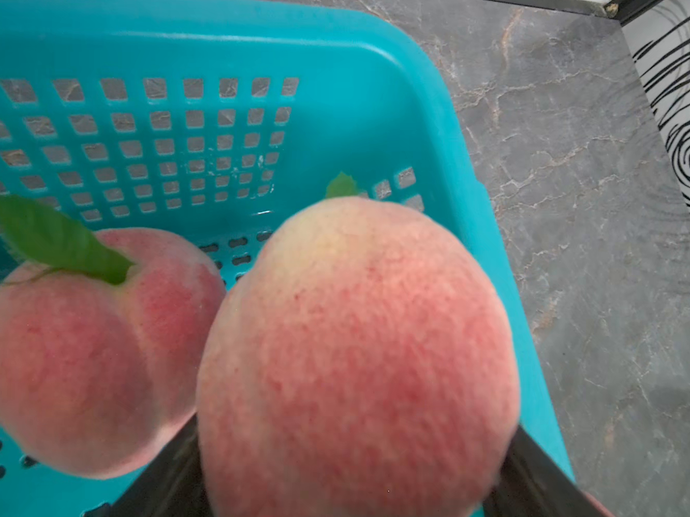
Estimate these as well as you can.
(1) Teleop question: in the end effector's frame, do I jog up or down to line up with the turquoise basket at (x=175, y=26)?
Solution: It's up in the gripper's frame.
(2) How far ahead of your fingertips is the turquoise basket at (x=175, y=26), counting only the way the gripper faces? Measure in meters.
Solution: About 0.042m along the axis.
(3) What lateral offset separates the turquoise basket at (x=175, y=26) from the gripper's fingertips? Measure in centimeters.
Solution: Just about 4.5cm to the left.
